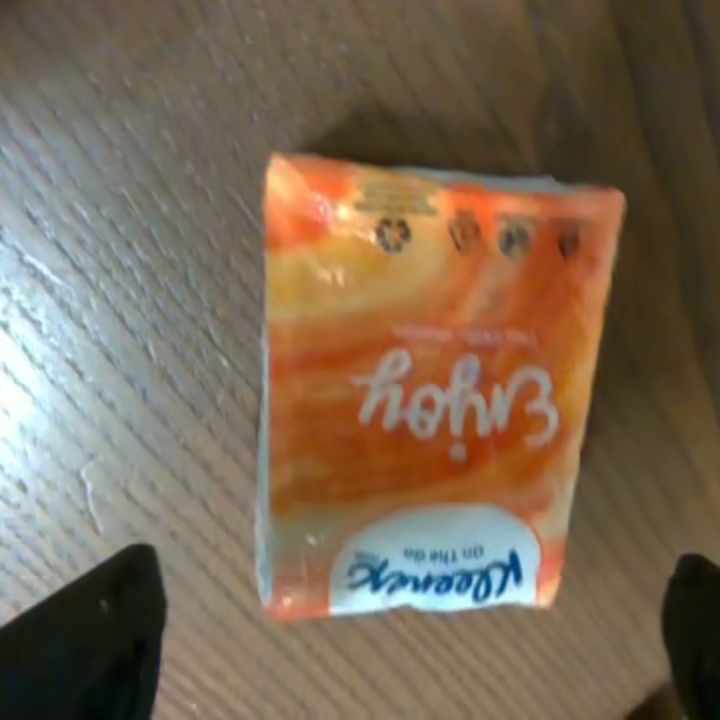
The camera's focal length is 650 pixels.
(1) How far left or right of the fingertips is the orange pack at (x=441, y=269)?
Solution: 3 millimeters right
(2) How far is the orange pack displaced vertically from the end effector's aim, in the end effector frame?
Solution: 44 millimeters up
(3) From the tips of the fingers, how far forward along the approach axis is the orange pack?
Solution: 16 millimeters
